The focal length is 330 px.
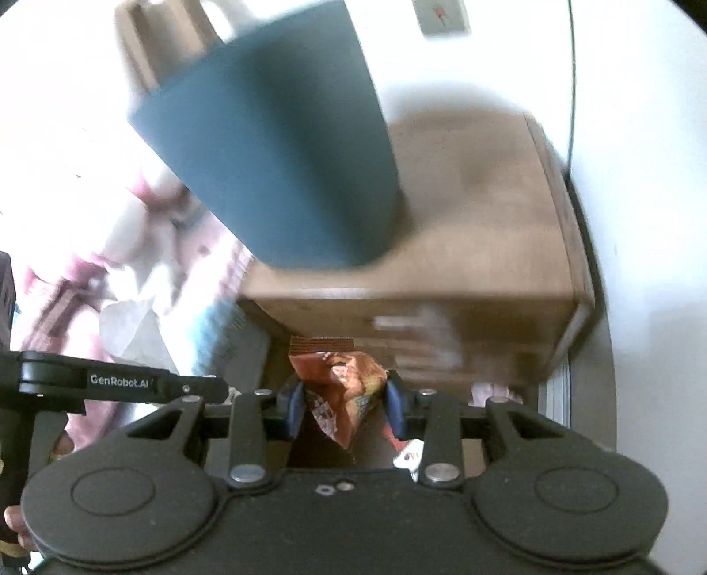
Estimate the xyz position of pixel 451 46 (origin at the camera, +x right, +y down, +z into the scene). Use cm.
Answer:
(18.0, -44.3, 43.0)

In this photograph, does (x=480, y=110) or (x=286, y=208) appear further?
(x=480, y=110)

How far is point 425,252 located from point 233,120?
26.3 cm

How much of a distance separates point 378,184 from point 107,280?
1.512 feet

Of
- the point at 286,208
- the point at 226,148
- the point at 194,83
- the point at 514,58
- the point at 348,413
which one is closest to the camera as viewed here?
the point at 348,413

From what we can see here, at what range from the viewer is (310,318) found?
1.573 ft

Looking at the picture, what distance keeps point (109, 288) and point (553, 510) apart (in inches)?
23.30

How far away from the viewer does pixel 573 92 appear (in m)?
0.388

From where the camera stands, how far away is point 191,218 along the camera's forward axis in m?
0.559

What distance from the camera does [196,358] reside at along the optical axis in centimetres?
39.7

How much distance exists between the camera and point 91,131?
508mm

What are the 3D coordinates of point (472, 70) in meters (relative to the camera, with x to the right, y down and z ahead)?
(0.224, -0.417, 0.463)

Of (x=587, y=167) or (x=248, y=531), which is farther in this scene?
(x=587, y=167)

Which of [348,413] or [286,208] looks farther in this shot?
[286,208]

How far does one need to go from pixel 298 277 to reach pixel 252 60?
29.9cm

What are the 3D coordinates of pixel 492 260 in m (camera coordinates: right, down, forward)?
(0.166, -0.046, 0.356)

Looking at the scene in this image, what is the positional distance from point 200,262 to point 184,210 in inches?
5.12

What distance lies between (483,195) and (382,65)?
1.058 ft

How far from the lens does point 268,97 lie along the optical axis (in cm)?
21.7

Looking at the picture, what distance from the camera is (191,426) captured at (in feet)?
0.238

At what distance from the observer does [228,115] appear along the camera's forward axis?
23.3cm

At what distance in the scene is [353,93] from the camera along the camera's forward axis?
0.264m

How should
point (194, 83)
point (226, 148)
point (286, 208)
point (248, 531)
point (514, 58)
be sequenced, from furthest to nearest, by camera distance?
point (514, 58) → point (286, 208) → point (226, 148) → point (194, 83) → point (248, 531)
